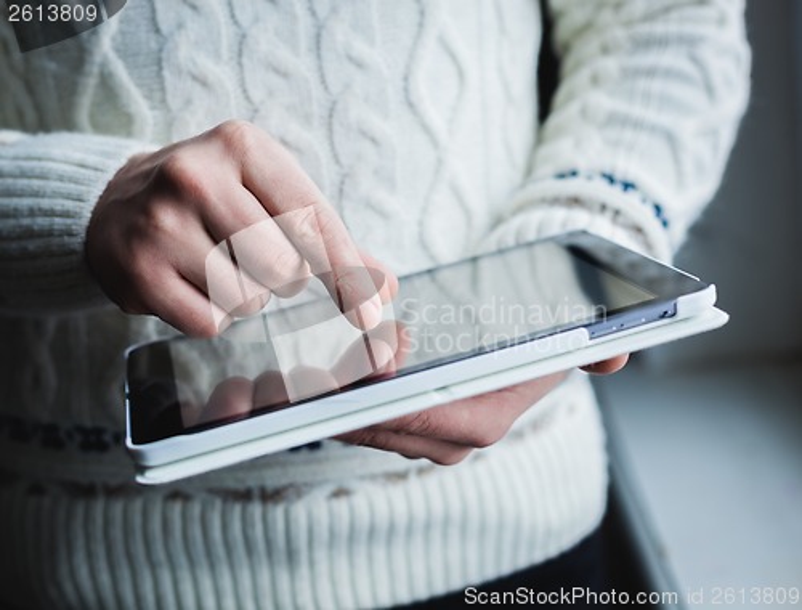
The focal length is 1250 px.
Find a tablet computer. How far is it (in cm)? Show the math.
Position in the image: (400, 352)
Edge pixels: (130, 419), (708, 284)
Apparent size = sqrt((708 - 130)**2 + (419 - 284)**2) = 594 px
True size ~ 22.0 cm
Distance from the camera = focal length * true size / apparent size = 1250 * 22.0 / 594 = 46.3 cm
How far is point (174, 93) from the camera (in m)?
0.522
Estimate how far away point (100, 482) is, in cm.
58.0
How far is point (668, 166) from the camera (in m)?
0.594
